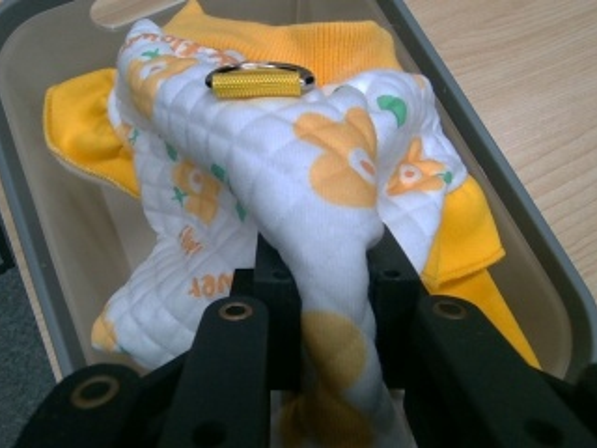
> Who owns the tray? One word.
Unknown
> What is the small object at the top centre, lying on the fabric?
A ring with a yellow strap
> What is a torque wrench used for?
It tightens bolts or nuts to a set torque.
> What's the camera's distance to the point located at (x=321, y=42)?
13 cm.
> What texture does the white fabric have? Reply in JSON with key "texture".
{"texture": "quilted"}
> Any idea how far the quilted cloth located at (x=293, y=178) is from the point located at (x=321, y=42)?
7 cm.
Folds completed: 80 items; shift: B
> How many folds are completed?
80 items
